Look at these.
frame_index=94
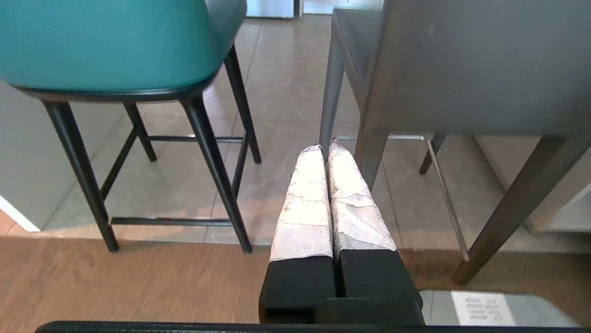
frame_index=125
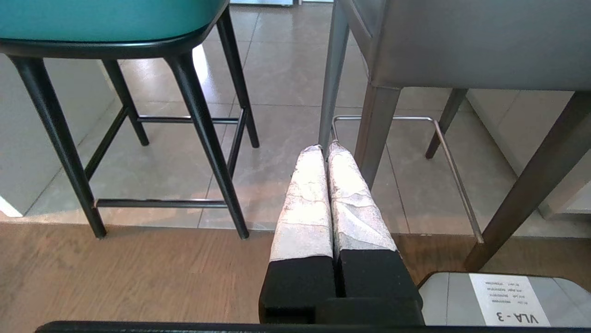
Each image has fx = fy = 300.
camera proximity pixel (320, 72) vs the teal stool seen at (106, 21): the teal stool seen at (106, 21)
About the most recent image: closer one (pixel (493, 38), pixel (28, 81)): pixel (493, 38)
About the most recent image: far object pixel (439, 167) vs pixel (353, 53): pixel (353, 53)
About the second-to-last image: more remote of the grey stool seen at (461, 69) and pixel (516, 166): pixel (516, 166)
